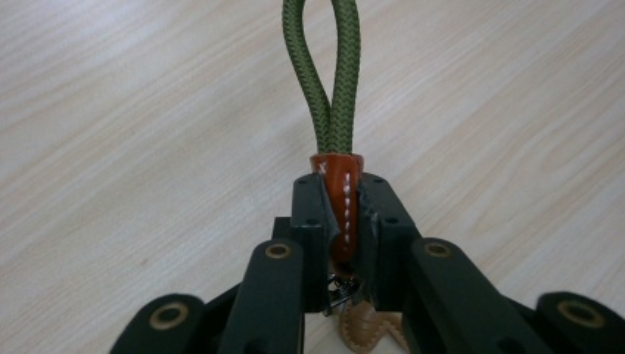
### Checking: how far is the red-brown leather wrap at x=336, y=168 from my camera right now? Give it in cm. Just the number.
9.7

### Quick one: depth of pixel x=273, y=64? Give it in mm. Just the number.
174

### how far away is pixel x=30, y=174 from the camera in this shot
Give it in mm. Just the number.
154

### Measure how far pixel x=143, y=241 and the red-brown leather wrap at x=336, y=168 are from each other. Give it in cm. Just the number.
10.2

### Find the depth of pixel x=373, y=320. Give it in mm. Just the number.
97

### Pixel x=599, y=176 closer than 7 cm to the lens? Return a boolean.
False

